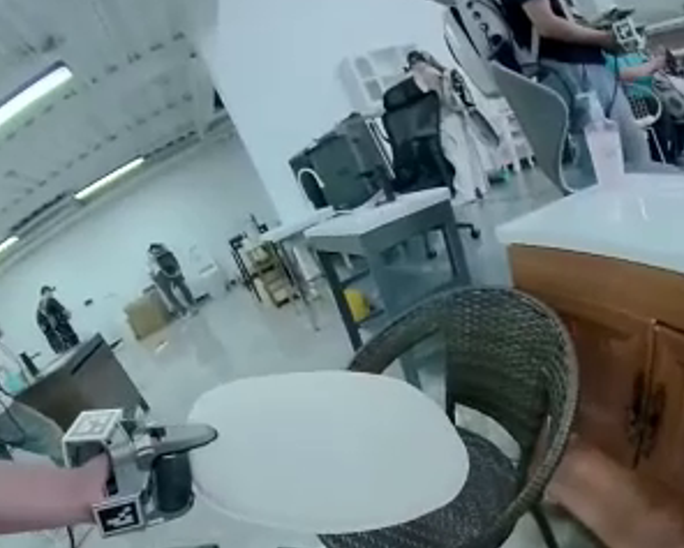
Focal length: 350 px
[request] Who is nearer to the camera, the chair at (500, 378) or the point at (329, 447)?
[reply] The point at (329, 447).
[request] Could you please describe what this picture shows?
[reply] It shows a tilted view of a large, bright indoor workspace with a woven chair, a rounded white item held by a gripper, desks, a wooden cabinet and several people in the background.
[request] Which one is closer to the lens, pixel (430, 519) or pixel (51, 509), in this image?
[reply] Pixel (51, 509).
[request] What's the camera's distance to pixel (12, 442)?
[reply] 1.093 metres.
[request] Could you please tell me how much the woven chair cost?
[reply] I'm afraid the photo can't tell me its price.
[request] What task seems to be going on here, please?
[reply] Moving or placing a rounded white item at a woven chair.
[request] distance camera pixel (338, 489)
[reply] 0.365 metres.
